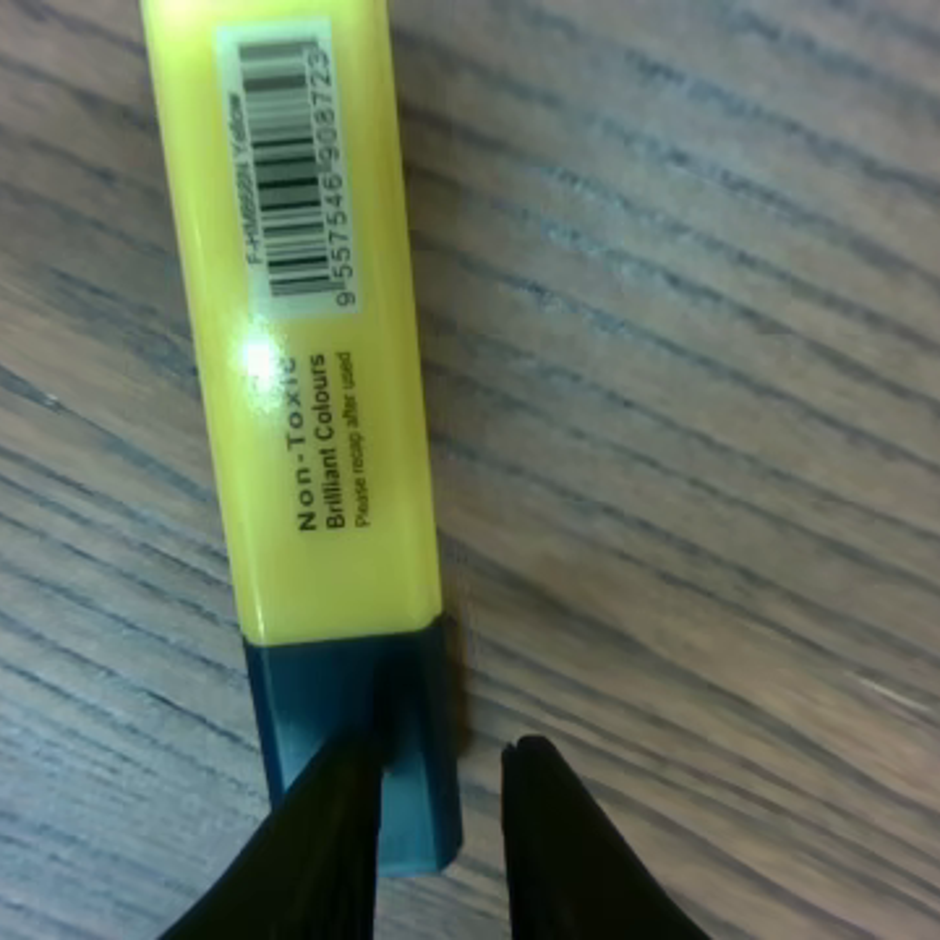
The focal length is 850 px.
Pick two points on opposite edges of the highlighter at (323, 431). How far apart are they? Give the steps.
Real span ≈ 2.3 cm
Edge pixels: (212, 444), (425, 421)
Apparent span = √((425 − 212)² + (444 − 421)²) = 214 px
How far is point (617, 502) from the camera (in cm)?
11.4
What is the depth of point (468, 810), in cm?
12.3
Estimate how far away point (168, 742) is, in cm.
11.8
